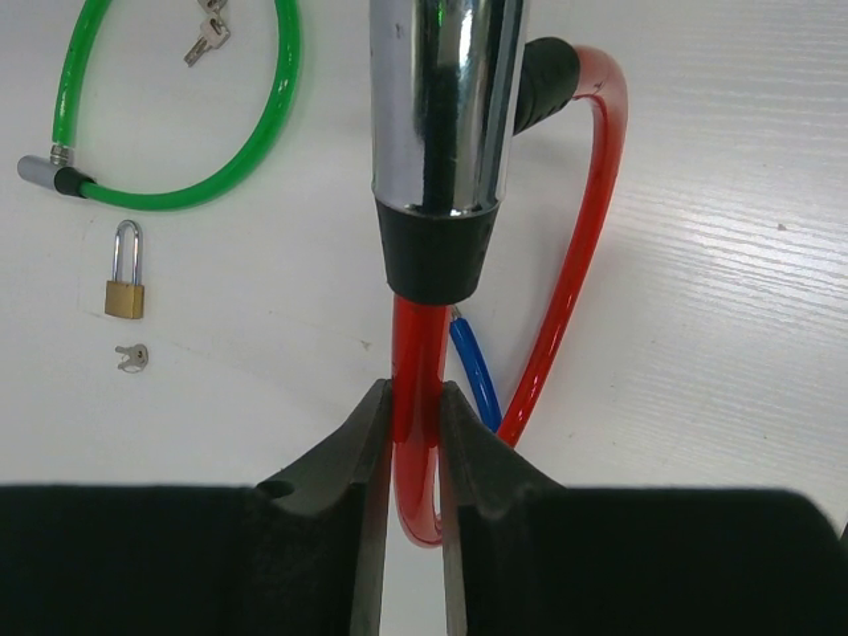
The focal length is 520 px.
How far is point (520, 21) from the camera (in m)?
0.08
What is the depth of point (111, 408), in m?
0.41
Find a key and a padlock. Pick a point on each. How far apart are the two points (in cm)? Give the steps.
Key: pixel (213, 29), depth ≈ 33.5 cm
Padlock: pixel (125, 297), depth ≈ 38.1 cm
Gap across the image ≈ 19.3 cm
Depth gap = 38.1 - 33.5 = 4.6 cm
Straight-line distance = √(gap across the image² + depth gap²) = √(19.3² + 4.6²) = 19.8 cm
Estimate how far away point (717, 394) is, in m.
0.26
